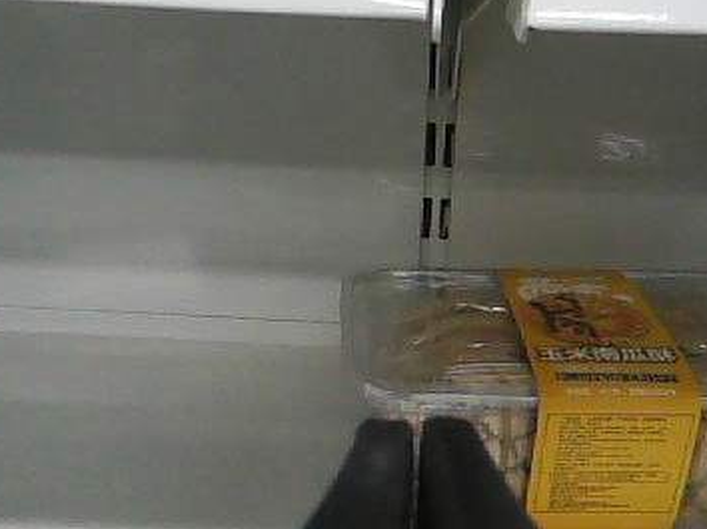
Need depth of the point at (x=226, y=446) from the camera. 0.552 m
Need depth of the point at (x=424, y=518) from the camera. 0.096 m
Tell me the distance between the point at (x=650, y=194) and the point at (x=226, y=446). 0.297 m
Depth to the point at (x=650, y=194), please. 0.605 m
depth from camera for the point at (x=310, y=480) 0.522 m
